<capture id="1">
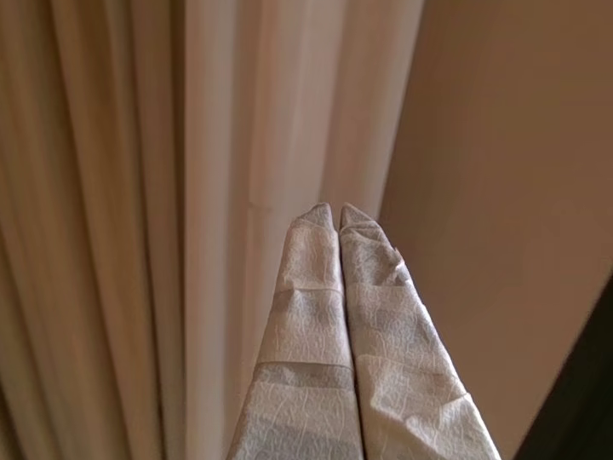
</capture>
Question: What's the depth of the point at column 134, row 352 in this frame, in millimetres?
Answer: 590

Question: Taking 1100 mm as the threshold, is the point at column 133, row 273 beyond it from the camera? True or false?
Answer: false

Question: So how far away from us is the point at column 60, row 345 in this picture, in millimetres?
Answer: 630

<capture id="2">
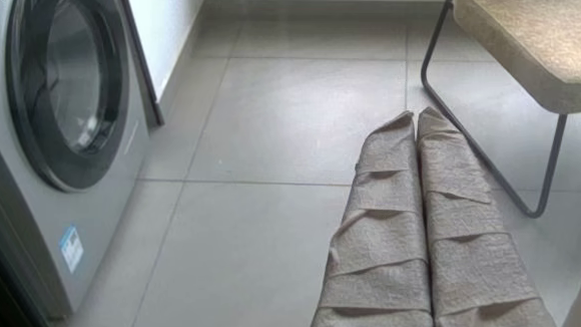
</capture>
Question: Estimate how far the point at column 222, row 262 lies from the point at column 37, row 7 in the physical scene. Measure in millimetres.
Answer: 665

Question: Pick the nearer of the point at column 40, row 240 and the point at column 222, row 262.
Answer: point at column 40, row 240

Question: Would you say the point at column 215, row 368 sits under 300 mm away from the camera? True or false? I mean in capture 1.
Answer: false

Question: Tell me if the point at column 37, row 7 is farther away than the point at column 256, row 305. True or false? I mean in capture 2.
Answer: false

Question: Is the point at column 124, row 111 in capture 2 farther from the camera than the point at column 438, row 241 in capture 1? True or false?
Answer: true

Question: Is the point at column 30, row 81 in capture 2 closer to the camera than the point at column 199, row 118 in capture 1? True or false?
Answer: false

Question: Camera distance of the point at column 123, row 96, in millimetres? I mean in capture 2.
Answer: 1554

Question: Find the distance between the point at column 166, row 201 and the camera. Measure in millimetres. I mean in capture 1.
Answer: 474

